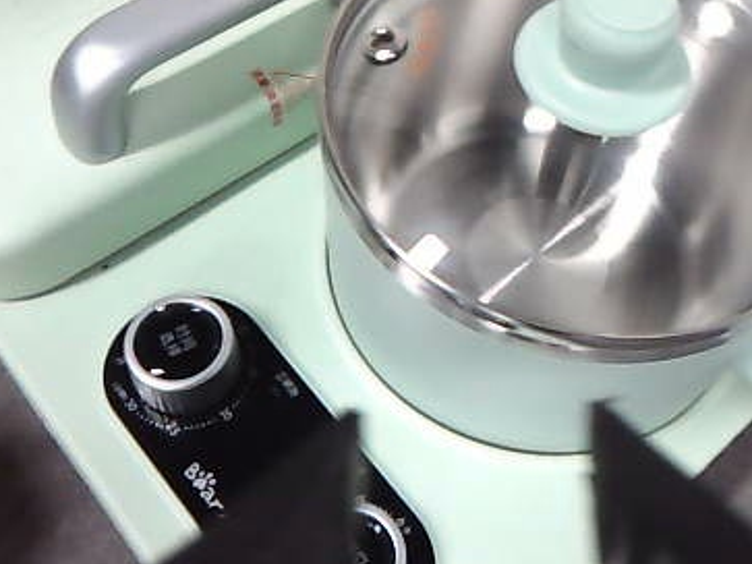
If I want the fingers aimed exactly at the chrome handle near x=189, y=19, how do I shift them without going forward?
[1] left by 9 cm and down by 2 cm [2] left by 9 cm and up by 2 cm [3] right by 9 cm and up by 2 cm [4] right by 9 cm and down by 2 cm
[2] left by 9 cm and up by 2 cm
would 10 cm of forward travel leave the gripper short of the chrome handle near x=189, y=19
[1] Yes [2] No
[1] Yes
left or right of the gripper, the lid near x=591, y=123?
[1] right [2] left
[1] right
